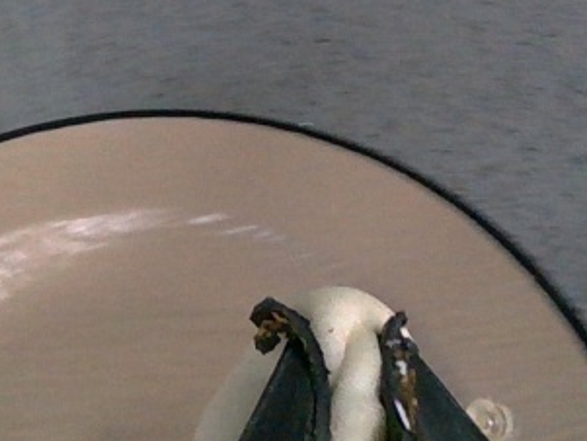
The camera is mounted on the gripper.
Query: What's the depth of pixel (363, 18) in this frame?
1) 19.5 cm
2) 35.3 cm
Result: 2
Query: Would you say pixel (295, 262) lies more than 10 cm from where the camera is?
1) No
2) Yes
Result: 2
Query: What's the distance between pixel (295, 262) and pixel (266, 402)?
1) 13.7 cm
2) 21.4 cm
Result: 1
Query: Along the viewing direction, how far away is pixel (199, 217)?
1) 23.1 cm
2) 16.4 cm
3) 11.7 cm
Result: 1
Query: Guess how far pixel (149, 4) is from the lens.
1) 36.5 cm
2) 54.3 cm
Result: 1
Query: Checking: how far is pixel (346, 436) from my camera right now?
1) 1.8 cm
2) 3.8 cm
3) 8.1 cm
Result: 3
